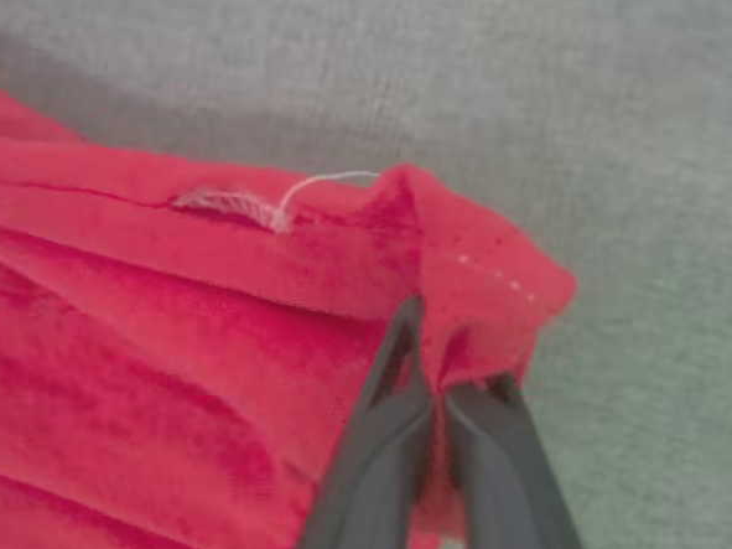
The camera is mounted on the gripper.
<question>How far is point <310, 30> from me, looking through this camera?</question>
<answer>~0.169 meters</answer>
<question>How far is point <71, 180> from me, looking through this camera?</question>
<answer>~0.156 meters</answer>
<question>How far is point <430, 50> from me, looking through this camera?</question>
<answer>~0.161 meters</answer>
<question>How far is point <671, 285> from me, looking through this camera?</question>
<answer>~0.147 meters</answer>
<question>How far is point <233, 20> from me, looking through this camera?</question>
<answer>~0.174 meters</answer>
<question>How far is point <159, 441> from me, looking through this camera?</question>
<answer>~0.167 meters</answer>
